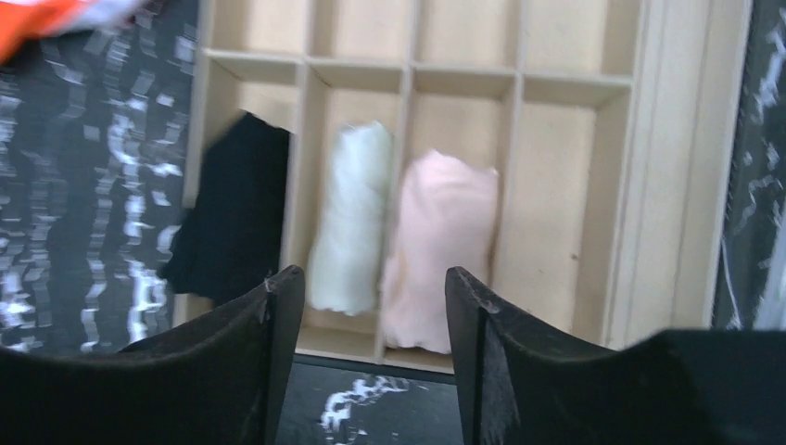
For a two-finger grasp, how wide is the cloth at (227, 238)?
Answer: It's about 4.7 cm across.
